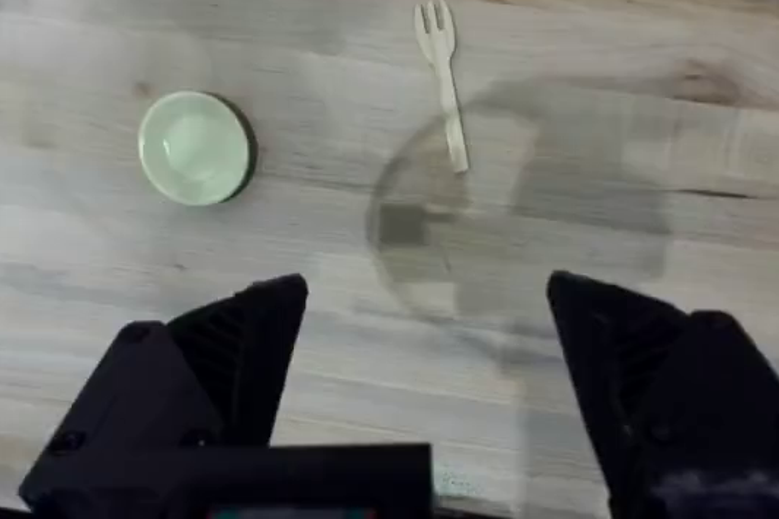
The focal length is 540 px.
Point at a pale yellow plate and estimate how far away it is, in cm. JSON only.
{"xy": [193, 136], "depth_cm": 37.9}
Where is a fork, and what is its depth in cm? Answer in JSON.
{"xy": [434, 27], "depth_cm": 35.3}
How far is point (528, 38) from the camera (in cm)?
35.4
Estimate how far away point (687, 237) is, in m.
0.373
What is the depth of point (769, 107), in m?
0.352
